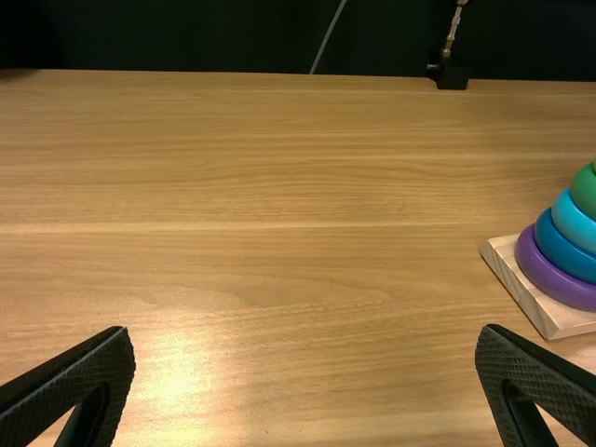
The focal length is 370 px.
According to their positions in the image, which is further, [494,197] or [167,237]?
[494,197]

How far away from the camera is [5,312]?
0.238 meters

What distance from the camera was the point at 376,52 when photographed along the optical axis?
0.569m

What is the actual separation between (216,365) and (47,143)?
0.333 meters

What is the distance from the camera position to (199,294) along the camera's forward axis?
256mm

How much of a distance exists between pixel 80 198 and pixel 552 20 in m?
0.698

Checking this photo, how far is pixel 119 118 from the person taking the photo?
0.442 meters

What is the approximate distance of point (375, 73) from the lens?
58.9 cm

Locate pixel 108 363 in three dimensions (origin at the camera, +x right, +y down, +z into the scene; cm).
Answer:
(-3.8, 2.8, 7.2)

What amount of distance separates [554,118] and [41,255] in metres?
0.622

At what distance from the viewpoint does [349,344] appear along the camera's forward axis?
0.765 ft

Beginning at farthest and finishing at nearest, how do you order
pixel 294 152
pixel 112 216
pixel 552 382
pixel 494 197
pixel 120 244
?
pixel 294 152 → pixel 494 197 → pixel 112 216 → pixel 120 244 → pixel 552 382

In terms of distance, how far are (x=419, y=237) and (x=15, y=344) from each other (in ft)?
0.973

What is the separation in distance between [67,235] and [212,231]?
11.6 centimetres

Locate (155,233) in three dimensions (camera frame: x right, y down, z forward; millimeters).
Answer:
(-120, 10, 299)

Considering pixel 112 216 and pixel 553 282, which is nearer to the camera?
pixel 553 282

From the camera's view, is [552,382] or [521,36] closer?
[552,382]

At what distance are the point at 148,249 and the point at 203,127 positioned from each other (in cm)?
20.2

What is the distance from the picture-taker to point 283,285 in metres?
0.266

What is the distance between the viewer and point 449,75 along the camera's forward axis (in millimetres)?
548

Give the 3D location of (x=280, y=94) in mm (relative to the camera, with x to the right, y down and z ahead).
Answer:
(-29, -181, 517)

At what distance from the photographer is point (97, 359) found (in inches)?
2.76

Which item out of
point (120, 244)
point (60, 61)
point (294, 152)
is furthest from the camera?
point (60, 61)
